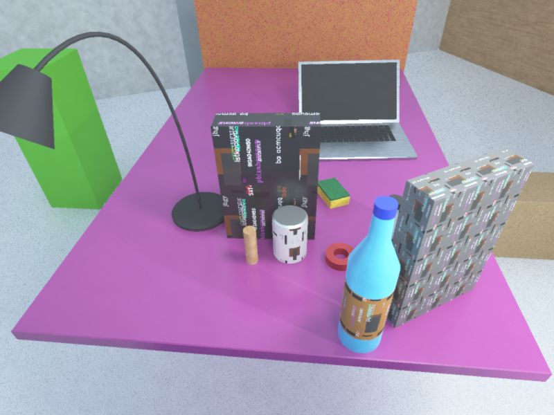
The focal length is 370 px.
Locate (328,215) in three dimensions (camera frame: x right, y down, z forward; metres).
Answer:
(0.129, 0.020, 0.923)

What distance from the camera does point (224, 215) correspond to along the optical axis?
0.821m

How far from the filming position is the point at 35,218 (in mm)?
2212

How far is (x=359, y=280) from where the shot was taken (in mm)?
530

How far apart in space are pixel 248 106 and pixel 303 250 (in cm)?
83.9

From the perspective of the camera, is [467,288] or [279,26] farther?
[279,26]

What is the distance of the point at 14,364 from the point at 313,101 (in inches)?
61.98

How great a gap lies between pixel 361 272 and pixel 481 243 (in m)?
0.253

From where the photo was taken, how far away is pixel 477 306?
2.307 ft

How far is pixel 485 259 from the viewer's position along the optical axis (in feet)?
2.221

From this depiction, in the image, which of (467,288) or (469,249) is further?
(467,288)

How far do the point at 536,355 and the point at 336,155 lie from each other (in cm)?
69.8

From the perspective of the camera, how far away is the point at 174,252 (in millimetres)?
835

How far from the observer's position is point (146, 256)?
0.827m

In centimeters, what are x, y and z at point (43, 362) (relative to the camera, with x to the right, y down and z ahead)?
(-94.6, 63.1, 149.2)

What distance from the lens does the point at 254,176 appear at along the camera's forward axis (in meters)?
0.750

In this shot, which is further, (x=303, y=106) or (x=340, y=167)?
(x=303, y=106)
